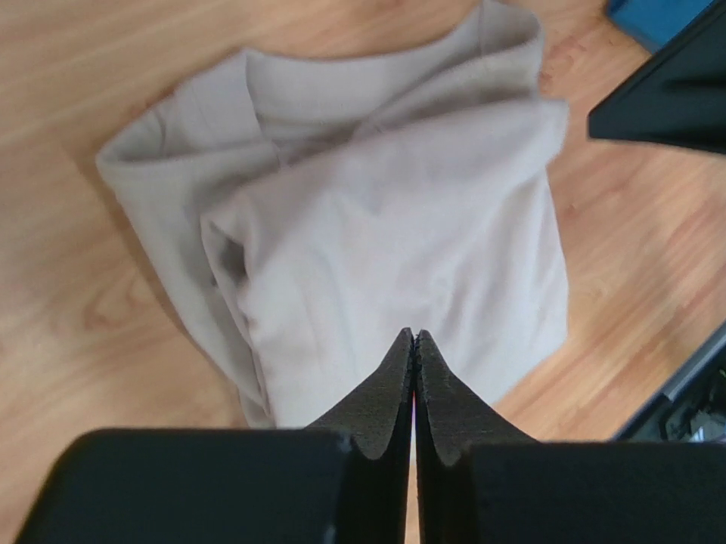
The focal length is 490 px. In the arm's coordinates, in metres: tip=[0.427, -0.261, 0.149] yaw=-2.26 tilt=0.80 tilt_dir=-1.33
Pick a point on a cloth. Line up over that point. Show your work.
Cloth: at (327, 183)
Spot straight below the gripper: (309, 273)
Error right in the picture ≈ 0.010 m
Error up in the picture ≈ 0.040 m
Picture right, in the arm's axes = (cos(yaw), sin(yaw)) = (cos(-2.26), sin(-2.26)) = (-0.636, -0.772)
Picture up, in the arm's axes = (-sin(yaw), cos(yaw)) = (0.772, -0.636)
Move = error right × picture right + error up × picture up = 0.010 × (-0.636, -0.772) + 0.040 × (0.772, -0.636) = (0.025, -0.033) m
Goal = tip + move = (0.427, -0.261) + (0.025, -0.033) = (0.452, -0.294) m
Distance to move = √(0.025² + (-0.033)²) = 0.041 m
Lined up to begin with (within 0.02 m)? 0.041 ≥ 0.02, so no
